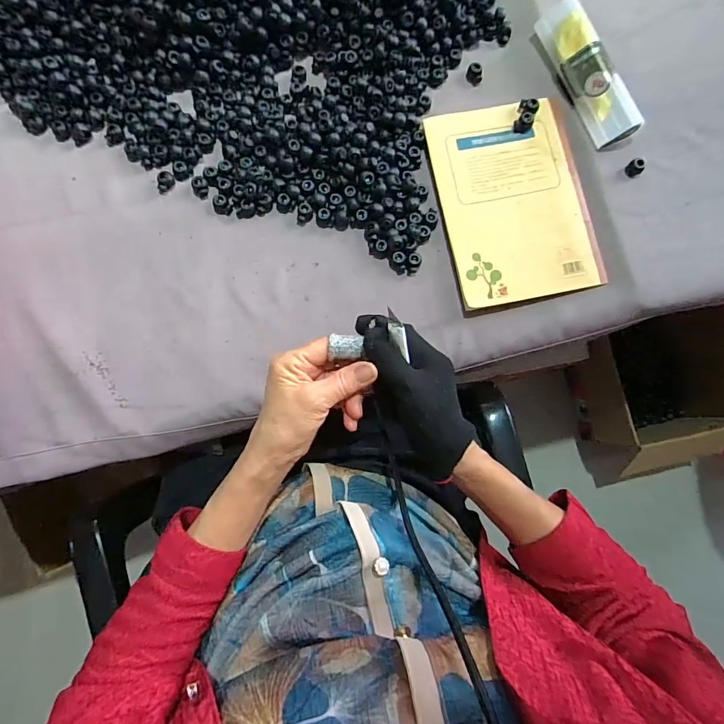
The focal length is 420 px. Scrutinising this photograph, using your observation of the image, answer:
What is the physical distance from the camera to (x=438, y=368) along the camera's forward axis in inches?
13.38

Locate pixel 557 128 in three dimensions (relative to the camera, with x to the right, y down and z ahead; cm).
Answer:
(20.4, -24.4, 43.8)

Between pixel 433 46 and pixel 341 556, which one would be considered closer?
pixel 341 556

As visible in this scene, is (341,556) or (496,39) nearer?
(341,556)

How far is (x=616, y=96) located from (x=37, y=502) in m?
0.888

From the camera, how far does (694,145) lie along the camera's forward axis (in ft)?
1.426

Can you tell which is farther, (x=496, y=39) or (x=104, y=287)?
(x=496, y=39)

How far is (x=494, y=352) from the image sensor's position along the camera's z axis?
0.416 m

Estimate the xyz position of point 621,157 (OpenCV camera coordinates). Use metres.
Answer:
(0.269, -0.212, 0.433)

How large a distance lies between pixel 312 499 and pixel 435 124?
391mm

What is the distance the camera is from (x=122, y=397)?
0.399 meters

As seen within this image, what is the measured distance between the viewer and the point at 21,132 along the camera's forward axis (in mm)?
439

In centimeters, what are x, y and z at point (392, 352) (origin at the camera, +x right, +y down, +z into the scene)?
(2.4, -0.7, 33.4)

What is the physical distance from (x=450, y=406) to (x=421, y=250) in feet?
0.585

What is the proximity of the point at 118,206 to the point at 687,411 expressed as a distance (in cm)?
104.8

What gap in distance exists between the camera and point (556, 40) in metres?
0.436

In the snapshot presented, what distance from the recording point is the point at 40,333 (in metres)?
0.404

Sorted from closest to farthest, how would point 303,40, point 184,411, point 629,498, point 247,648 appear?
point 247,648
point 184,411
point 303,40
point 629,498

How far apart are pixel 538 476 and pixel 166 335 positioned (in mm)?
1424

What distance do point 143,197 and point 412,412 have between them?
34.3 cm

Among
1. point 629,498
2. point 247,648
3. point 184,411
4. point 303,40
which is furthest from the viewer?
point 629,498

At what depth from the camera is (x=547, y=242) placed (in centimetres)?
42.1

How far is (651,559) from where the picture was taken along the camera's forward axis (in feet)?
3.827
